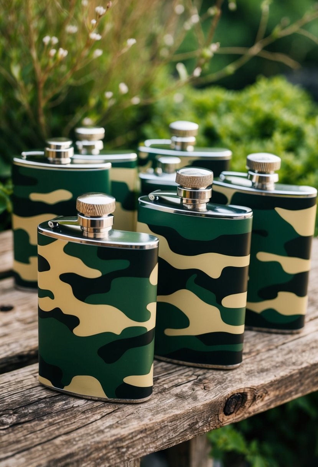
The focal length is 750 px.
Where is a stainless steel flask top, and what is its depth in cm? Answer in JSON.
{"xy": [182, 144], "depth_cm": 68.3}
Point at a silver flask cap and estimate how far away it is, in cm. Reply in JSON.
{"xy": [194, 187], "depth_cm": 53.2}
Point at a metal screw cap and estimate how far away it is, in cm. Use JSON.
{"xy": [95, 204], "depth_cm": 50.2}
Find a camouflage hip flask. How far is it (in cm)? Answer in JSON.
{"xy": [96, 304], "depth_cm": 51.1}
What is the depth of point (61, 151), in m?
0.631
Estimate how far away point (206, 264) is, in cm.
54.4
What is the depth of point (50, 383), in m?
0.545
